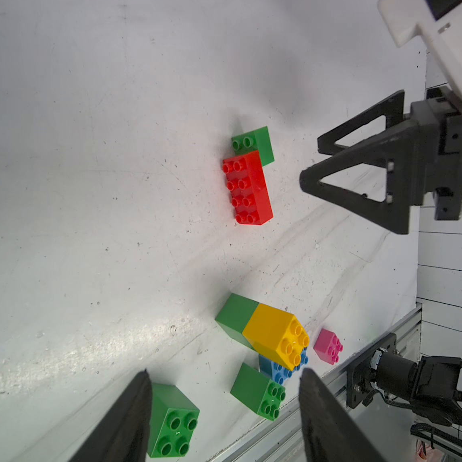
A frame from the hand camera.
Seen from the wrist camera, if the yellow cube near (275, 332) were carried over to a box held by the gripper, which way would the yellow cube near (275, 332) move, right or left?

Left

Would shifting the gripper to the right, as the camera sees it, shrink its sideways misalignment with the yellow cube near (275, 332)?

Yes

